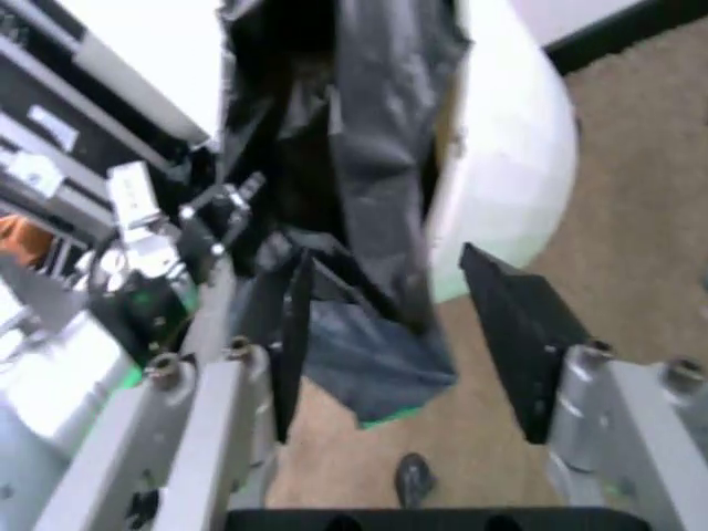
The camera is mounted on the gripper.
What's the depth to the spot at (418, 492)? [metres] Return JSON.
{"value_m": 0.501}
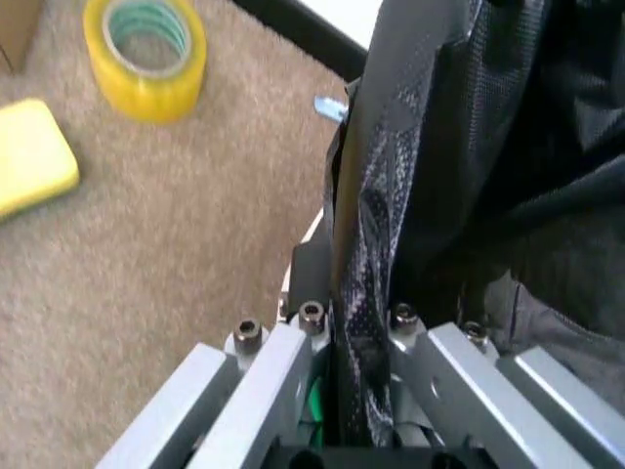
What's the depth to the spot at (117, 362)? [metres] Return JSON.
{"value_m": 0.297}
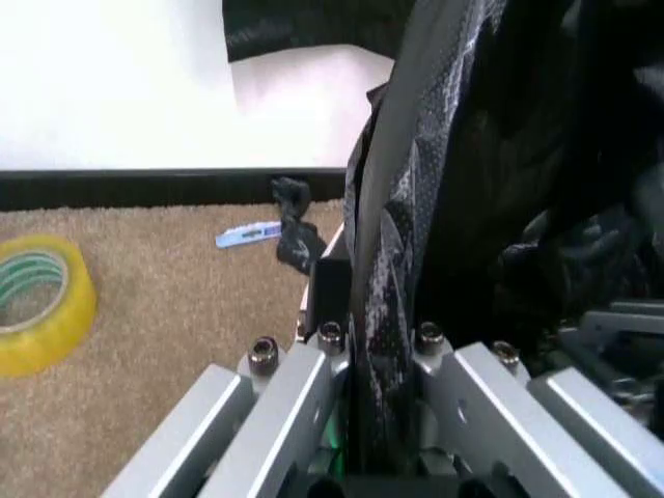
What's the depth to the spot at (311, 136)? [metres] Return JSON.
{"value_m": 0.523}
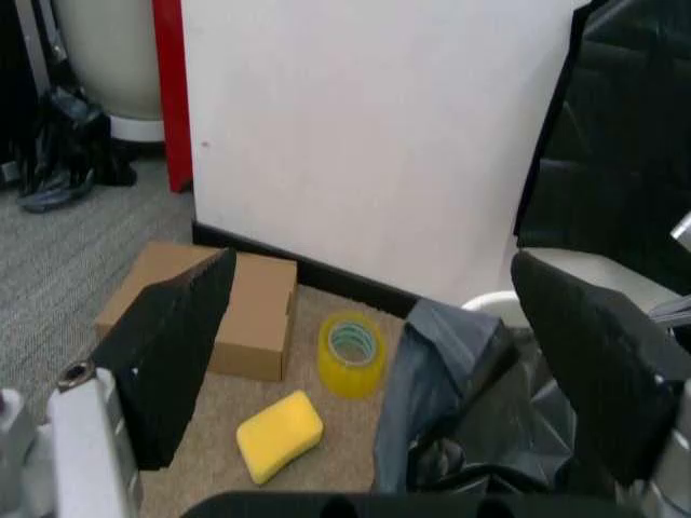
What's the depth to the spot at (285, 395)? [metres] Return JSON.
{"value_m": 0.591}
